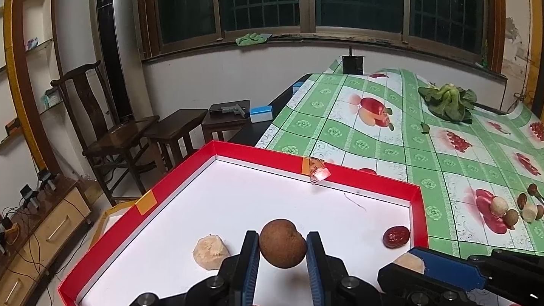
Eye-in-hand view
Prompt: Would a robot be mistaken if it reported that the leafy green vegetable at pixel 448,101 appears right of the round brown fruit at pixel 282,248 in the camera image?
Response: No.

Prompt: Does the round brown fruit at pixel 282,248 fail to be nearer the camera than the leafy green vegetable at pixel 448,101?
Response: No.

Prompt: When rendering a z-buffer whose values increase with distance from the camera, which has the larger value, the leafy green vegetable at pixel 448,101 or the round brown fruit at pixel 282,248?
Response: The leafy green vegetable.

Prompt: Which direction, right or left, in the image should the leafy green vegetable at pixel 448,101 be carried to place it onto the round brown fruit at pixel 282,248?
Response: Left.

